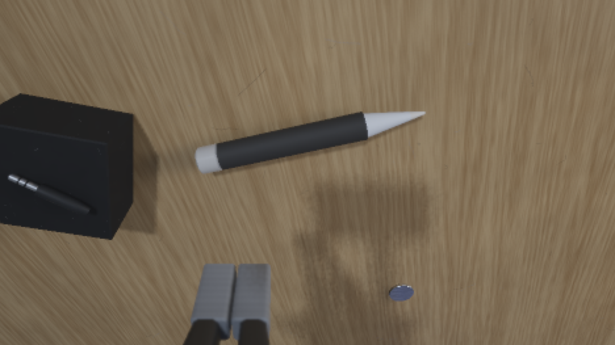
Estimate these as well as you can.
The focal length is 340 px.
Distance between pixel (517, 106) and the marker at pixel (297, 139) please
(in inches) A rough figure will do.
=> 5
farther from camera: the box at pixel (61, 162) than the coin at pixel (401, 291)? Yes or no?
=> no
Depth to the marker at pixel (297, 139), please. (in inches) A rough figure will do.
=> 7
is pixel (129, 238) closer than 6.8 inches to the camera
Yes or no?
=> no
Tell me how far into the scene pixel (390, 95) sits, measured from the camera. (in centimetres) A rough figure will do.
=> 19
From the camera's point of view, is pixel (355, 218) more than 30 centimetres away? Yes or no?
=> no
